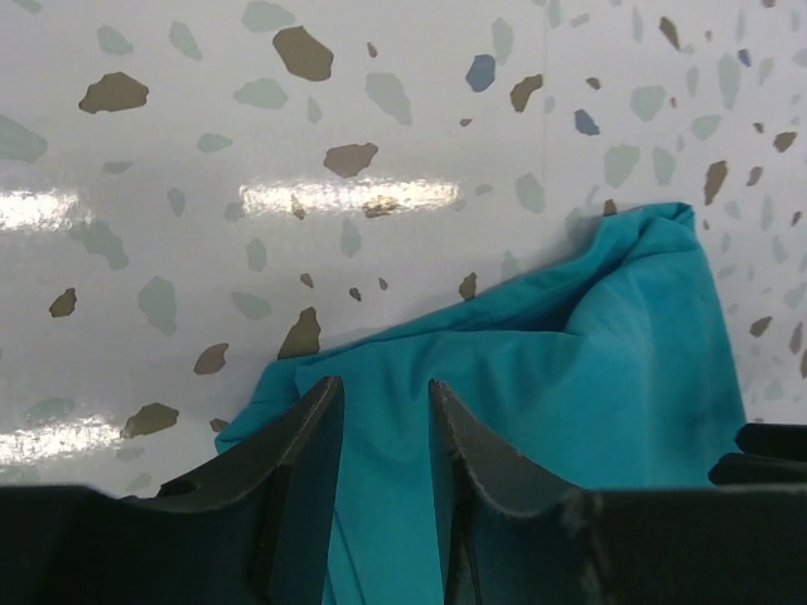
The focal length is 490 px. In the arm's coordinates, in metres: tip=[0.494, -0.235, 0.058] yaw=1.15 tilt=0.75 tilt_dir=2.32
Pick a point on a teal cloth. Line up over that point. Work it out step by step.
Teal cloth: at (593, 359)
Going straight down, the gripper lands at: (354, 358)
Offset right in the picture ≈ 0.076 m
Offset up in the picture ≈ 0.002 m
Picture right, in the arm's axes = (cos(yaw), sin(yaw)) = (cos(1.15), sin(1.15)) = (0.408, 0.913)
Picture up, in the arm's axes = (-sin(yaw), cos(yaw)) = (-0.913, 0.408)
Move = offset right × picture right + offset up × picture up = 0.076 × (0.408, 0.913) + 0.002 × (-0.913, 0.408) = (0.029, 0.070) m
New position = tip + move = (0.494, -0.235) + (0.029, 0.070) = (0.523, -0.165) m
Length of the move = √(0.029² + 0.070²) = 0.076 m
Lined up before moving (within 0.02 m)? 0.076 ≥ 0.02, so no
